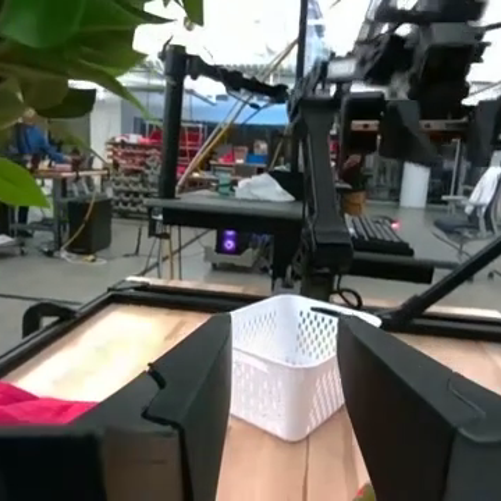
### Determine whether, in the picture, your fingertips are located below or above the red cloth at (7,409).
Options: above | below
above

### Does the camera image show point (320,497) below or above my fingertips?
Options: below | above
below

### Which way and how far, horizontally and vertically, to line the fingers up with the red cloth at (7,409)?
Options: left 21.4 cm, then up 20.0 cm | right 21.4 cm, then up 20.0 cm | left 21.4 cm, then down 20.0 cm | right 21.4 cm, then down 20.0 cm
left 21.4 cm, then down 20.0 cm

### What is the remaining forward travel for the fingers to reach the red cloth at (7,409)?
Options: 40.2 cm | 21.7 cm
21.7 cm

